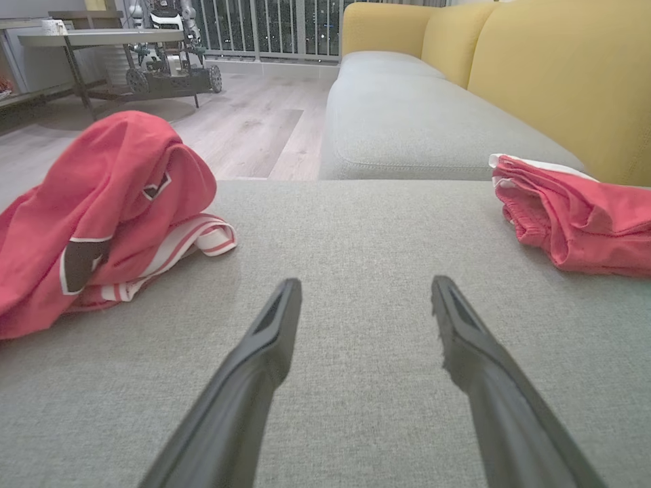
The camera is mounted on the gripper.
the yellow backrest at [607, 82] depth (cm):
61.1
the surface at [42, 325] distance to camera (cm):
23.8
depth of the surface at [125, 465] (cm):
18.1
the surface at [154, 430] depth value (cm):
19.3
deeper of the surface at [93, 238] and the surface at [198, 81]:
surface at [198, 81]
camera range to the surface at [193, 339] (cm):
23.9
